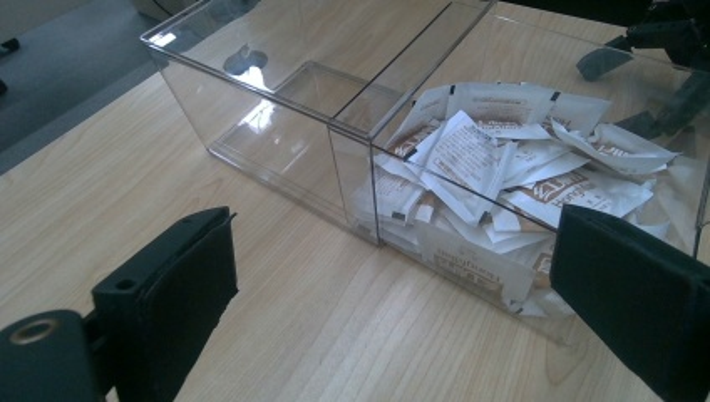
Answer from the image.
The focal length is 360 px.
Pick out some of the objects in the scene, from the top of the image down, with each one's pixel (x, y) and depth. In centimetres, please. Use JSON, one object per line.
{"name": "clear plastic box", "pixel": [317, 101], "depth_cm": 36.1}
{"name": "white paper packet", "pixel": [489, 104], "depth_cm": 25.3}
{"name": "white paper packet", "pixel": [431, 104], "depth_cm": 25.1}
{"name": "white paper packet", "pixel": [498, 129], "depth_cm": 24.1}
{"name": "white paper packet", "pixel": [471, 158], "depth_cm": 21.4}
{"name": "white paper packet", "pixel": [396, 196], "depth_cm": 22.7}
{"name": "white paper packet", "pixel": [545, 200], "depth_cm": 20.2}
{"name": "white paper packet", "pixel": [444, 248], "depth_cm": 21.4}
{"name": "white paper packet", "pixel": [543, 304], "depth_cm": 20.3}

